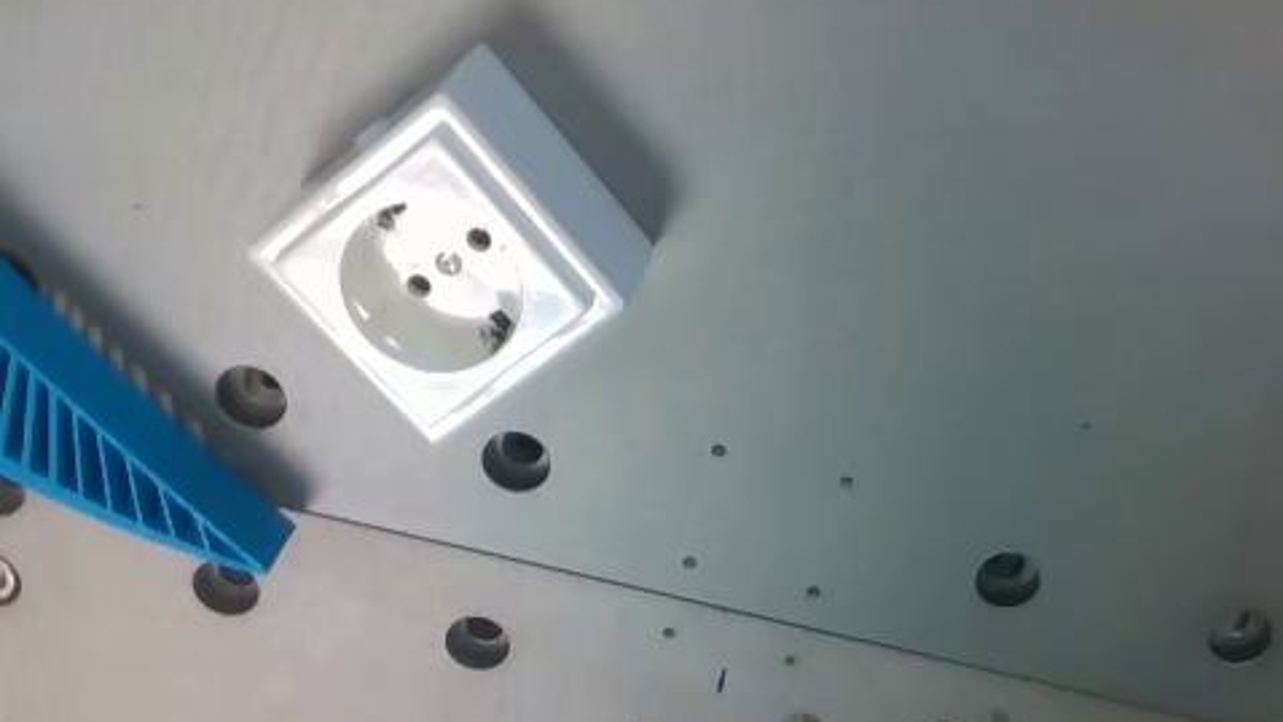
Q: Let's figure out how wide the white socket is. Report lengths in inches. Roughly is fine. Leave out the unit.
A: 3
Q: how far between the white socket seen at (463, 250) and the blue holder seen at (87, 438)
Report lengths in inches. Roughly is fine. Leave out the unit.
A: 4
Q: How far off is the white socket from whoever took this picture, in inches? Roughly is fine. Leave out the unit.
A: 15
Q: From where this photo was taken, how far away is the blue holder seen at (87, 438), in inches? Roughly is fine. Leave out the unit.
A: 16
